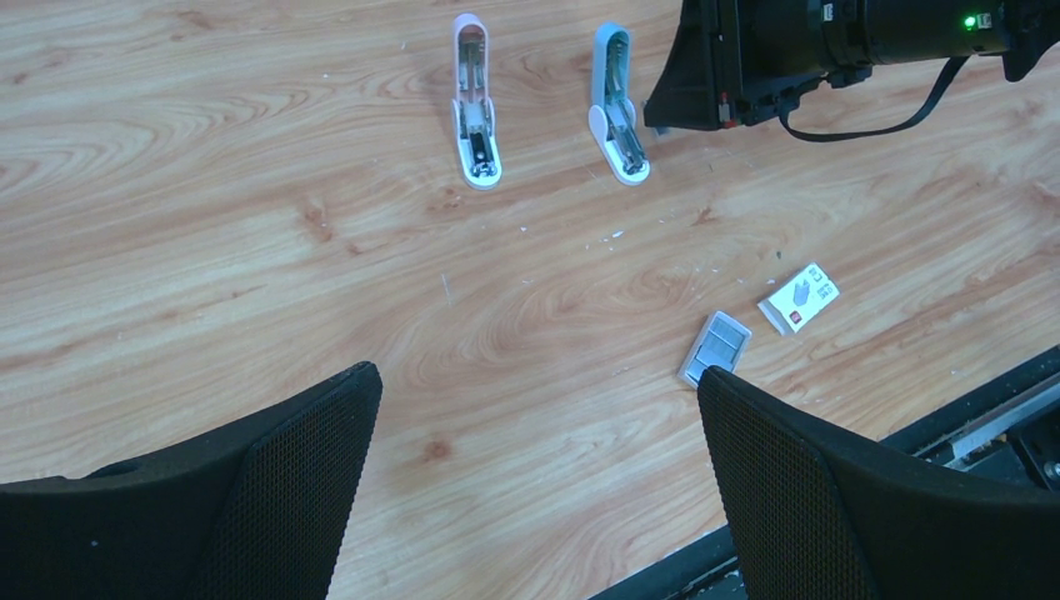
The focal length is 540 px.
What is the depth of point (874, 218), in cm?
45.2
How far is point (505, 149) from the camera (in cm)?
40.2
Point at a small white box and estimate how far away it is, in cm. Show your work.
Pixel: (808, 293)
Edges: (787, 283), (813, 317)
Size in pixels = √((813 - 787)² + (317 - 283)²) = 43 px
Actual size ≈ 3.1 cm
Depth = focal length × actual size / size in pixels = 540 × 3.1 / 43 = 38.9 cm
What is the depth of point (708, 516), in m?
0.349
